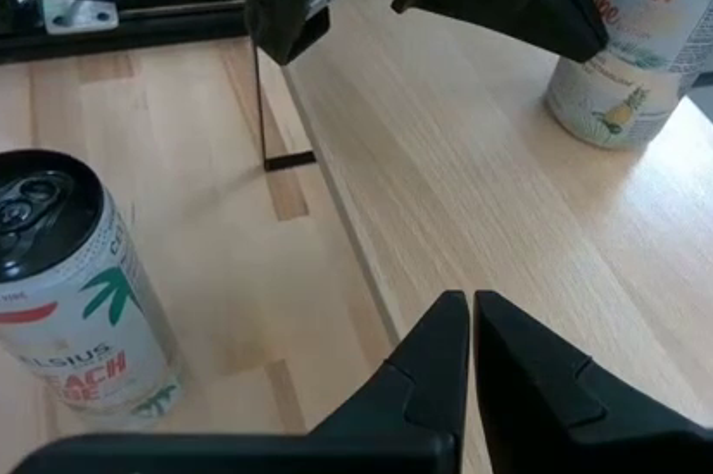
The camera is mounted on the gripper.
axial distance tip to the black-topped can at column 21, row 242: 0.07 meters.
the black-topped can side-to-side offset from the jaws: 0.14 meters left.
